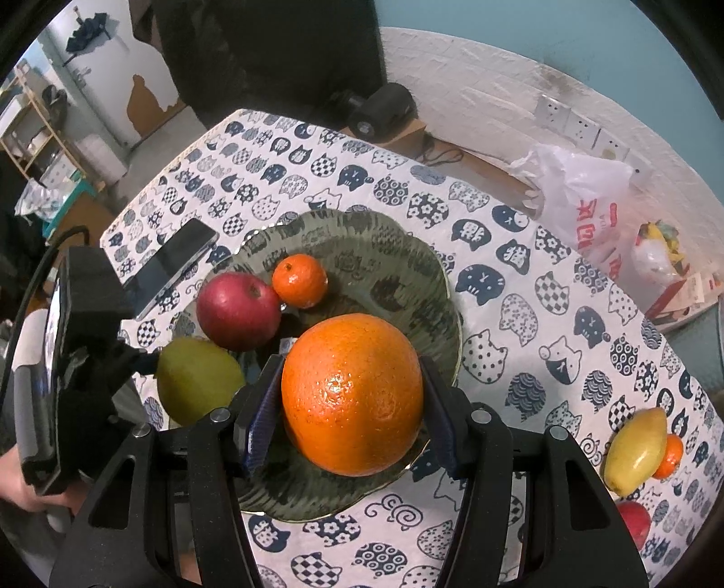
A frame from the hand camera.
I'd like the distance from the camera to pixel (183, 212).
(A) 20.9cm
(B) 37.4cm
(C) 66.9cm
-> B
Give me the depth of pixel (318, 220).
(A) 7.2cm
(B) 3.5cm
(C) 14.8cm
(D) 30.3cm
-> D
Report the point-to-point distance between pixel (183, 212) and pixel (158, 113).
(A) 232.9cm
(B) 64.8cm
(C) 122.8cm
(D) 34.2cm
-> A
